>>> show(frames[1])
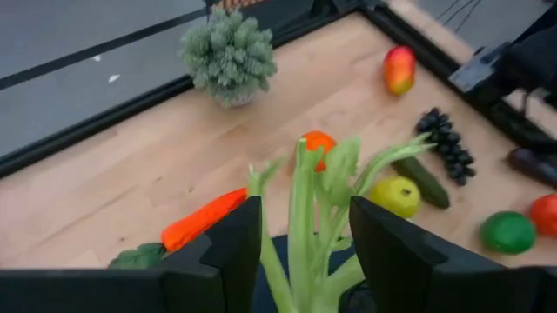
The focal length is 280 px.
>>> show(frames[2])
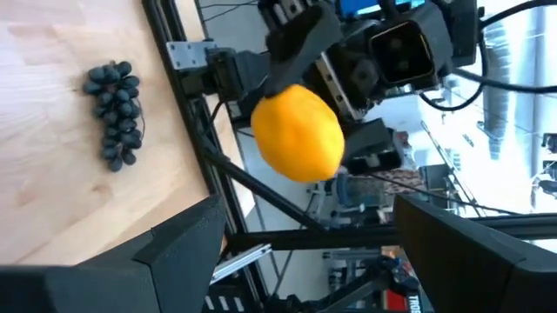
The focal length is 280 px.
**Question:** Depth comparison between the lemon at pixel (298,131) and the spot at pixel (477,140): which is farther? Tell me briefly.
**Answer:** My answer is the spot at pixel (477,140).

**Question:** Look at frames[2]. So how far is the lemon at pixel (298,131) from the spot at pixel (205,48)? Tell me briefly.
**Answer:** Close to 54.3 centimeters.

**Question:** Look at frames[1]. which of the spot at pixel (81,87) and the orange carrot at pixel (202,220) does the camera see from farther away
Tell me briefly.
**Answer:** the spot at pixel (81,87)

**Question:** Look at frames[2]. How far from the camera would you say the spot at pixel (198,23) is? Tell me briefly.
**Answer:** Roughly 64.8 centimeters from the viewpoint.

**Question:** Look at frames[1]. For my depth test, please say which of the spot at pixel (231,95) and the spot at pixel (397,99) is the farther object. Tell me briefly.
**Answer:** Farther: the spot at pixel (397,99)

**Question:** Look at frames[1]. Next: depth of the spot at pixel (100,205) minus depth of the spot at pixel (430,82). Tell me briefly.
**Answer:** Roughly -23.9 centimeters.

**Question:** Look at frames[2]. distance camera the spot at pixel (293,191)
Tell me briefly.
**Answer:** Close to 389.7 centimeters.

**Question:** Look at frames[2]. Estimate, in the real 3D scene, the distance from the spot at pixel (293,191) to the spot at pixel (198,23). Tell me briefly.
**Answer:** 335.7 centimeters

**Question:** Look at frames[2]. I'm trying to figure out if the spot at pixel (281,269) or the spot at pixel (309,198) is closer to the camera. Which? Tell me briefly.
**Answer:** Should be the spot at pixel (281,269).

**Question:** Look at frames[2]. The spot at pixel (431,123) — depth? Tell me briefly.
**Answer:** Close to 445.5 centimeters.

